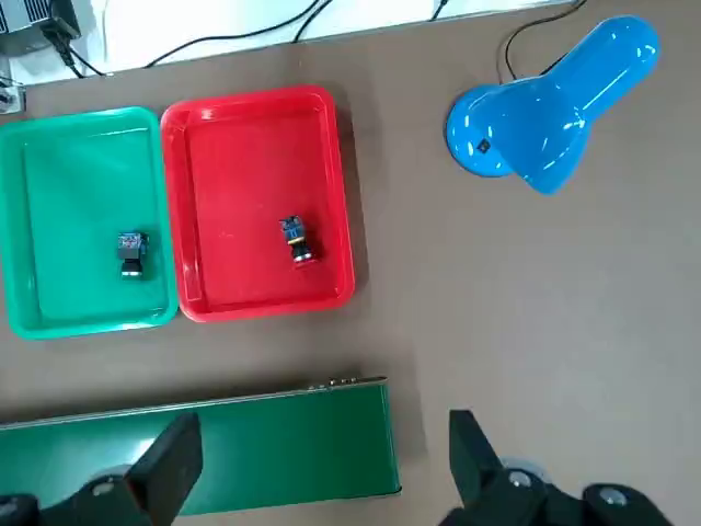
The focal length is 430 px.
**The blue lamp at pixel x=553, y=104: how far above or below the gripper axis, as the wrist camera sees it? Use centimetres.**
up: 16.1

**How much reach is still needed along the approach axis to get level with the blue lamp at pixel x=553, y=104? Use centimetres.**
20.3

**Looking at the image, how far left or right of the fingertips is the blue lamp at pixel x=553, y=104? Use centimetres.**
right: 17.0

